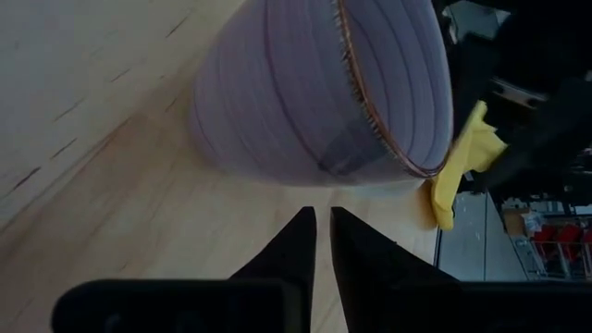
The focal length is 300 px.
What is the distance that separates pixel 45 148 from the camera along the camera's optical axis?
107 mm

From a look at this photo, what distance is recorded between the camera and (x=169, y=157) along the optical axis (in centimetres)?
14.0

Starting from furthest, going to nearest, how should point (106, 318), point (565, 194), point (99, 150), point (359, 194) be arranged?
point (565, 194) → point (359, 194) → point (99, 150) → point (106, 318)

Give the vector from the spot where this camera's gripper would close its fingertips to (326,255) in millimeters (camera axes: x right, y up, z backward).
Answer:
(10, -42, -104)

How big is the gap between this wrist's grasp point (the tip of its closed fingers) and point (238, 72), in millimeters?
64

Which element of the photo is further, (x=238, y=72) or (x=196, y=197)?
(x=196, y=197)

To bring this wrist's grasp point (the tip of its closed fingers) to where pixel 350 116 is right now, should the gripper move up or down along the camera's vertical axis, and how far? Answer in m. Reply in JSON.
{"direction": "up", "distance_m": 0.035}

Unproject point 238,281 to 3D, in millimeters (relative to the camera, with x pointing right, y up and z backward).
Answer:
(-7, -13, -35)

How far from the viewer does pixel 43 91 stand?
0.355 feet

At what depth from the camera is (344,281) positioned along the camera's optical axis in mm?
85

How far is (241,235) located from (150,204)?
0.052 m

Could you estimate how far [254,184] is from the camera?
0.575 feet

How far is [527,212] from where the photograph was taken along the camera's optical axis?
406.0cm

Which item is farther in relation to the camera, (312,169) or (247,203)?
(247,203)

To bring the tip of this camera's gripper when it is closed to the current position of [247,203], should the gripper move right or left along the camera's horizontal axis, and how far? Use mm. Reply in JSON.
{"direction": "left", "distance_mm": 39}

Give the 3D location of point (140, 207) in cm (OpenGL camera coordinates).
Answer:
(-6.8, -1.6, -12.8)

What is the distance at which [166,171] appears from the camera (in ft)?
0.453

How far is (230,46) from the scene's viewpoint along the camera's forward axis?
114 millimetres

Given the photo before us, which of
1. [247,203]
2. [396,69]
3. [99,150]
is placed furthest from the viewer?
[247,203]

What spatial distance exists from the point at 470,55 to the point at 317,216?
140mm

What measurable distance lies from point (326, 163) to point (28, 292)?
0.109 m

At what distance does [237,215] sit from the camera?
0.537ft

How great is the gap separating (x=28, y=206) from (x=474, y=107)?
21.6cm

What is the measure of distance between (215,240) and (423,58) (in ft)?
0.439

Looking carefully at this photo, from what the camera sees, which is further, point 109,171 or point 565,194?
point 565,194

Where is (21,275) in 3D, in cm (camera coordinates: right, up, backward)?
(-9.2, -3.5, -9.8)

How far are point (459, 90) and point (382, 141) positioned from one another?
12.0 cm
